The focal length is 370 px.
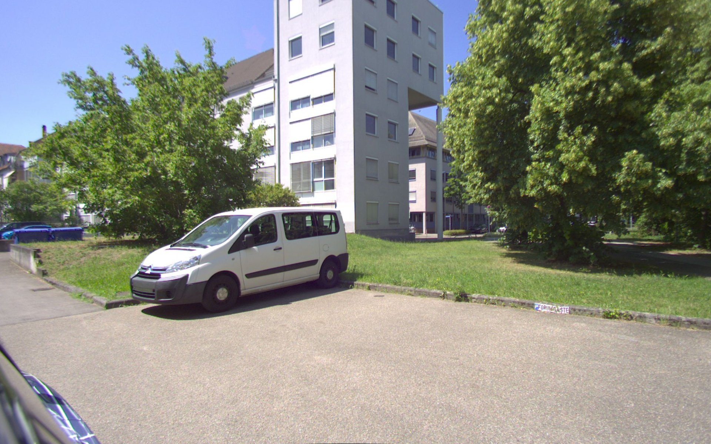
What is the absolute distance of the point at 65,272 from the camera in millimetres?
10046

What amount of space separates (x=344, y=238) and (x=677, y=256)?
1171 centimetres

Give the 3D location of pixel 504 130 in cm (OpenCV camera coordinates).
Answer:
(490, -279, 1171)

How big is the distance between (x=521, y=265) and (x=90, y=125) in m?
18.2

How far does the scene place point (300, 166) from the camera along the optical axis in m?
27.5

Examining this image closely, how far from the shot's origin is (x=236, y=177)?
1435 cm

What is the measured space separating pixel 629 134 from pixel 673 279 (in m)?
4.25

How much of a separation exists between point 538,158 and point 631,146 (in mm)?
2009

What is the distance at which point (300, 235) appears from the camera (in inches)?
317

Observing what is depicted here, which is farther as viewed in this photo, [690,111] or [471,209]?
[471,209]

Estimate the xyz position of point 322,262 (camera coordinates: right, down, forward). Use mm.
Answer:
(-645, 968, 8721)

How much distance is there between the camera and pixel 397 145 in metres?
28.6

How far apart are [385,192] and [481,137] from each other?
51.0 feet

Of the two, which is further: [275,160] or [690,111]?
[275,160]

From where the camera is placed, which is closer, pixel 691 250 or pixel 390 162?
pixel 691 250

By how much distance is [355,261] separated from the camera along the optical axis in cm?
1138

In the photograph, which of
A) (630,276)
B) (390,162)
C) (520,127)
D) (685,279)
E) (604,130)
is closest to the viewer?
(685,279)

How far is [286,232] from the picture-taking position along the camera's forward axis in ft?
25.4

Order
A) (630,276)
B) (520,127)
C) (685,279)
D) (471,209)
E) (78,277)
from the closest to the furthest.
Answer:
(685,279), (630,276), (78,277), (520,127), (471,209)

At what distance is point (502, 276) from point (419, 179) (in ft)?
148

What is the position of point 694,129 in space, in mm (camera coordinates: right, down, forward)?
(7922, -2031, 8487)

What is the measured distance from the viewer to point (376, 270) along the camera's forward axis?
9.10m

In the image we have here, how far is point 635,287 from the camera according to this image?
6.63 m
